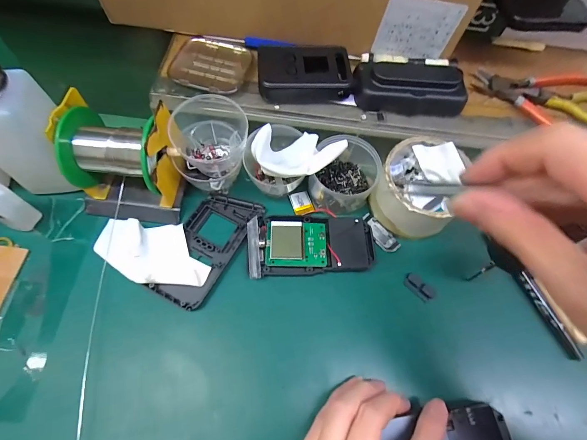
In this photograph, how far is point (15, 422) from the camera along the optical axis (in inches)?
9.36

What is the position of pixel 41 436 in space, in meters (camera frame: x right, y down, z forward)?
(-0.182, 0.156, 0.233)

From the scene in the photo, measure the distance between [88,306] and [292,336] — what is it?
0.594ft

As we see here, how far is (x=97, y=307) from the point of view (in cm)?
26.7

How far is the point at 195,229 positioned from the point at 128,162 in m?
0.08

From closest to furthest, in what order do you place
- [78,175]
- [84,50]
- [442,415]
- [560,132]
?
[560,132], [442,415], [78,175], [84,50]

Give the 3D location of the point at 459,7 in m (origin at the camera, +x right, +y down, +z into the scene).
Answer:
(0.148, -0.189, 0.288)

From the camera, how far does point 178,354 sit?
26.5 centimetres

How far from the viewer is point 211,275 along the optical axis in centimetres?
28.8

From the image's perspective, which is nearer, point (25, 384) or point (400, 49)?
point (25, 384)

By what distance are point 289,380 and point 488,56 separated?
41.4 cm

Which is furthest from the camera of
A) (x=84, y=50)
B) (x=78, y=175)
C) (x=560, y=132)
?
(x=84, y=50)

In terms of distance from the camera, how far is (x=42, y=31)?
41.4 centimetres

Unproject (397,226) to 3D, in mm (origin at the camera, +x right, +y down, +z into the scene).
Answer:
(99, 6, 309)

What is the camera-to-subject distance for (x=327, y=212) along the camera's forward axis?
1.069 ft

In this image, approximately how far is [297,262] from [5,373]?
24.1 cm

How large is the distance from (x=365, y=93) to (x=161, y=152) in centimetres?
19.3

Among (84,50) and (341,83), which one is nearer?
(341,83)

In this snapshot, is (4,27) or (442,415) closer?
(442,415)

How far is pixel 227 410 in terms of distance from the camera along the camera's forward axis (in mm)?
272

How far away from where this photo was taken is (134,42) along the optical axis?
525 mm

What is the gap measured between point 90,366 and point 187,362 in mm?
70

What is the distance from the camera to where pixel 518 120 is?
31.9 centimetres
